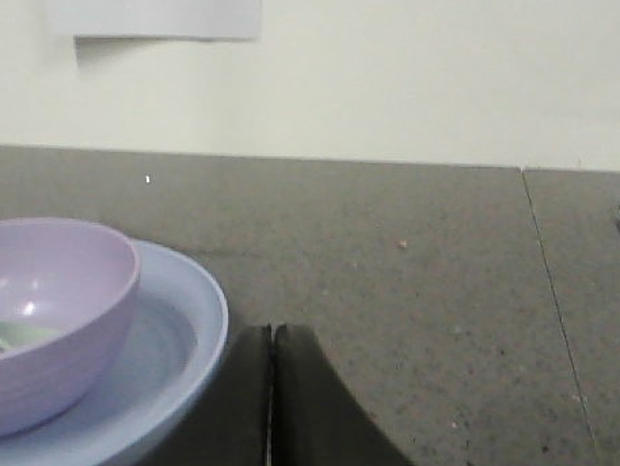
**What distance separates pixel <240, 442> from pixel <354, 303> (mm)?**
roughly 321 millimeters

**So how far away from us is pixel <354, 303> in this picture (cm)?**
About 39.9 centimeters.

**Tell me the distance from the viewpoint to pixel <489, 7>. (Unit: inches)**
About 23.0 inches from the camera.

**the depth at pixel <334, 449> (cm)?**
About 8.0 centimeters from the camera.

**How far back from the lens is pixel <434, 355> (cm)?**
Around 34.9 centimeters.

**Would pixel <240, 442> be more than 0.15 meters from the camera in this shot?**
no

